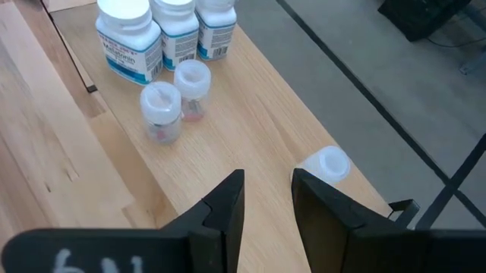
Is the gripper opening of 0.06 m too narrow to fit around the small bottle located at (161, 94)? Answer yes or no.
no

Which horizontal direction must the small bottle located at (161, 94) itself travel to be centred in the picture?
right

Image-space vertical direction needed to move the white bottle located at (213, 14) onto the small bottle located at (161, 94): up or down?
down

